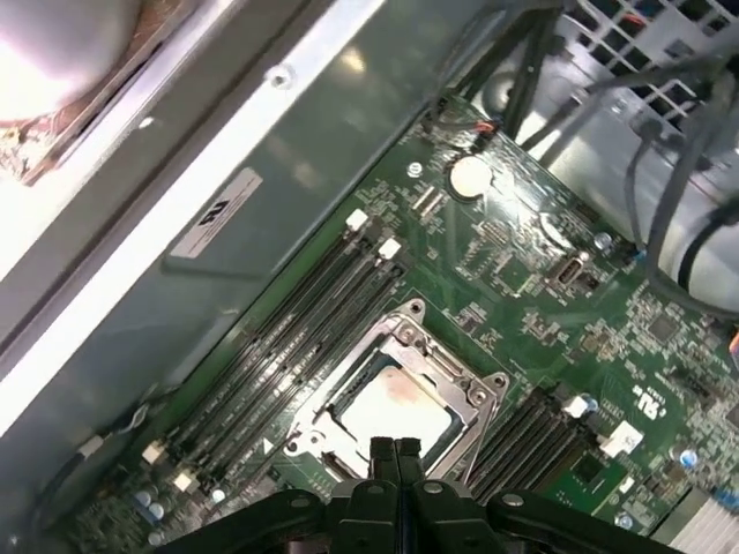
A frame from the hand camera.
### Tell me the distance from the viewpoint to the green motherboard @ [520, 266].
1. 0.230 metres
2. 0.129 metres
1

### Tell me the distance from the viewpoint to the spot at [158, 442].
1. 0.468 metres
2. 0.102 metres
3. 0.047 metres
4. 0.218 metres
4

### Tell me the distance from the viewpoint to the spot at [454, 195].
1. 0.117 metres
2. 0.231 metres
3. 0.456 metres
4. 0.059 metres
2

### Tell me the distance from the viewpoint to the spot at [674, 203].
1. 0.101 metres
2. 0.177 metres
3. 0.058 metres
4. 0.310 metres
2

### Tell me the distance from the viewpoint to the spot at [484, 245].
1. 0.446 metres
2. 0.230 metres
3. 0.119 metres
2

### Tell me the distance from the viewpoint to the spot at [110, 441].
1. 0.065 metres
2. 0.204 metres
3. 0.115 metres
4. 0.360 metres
2

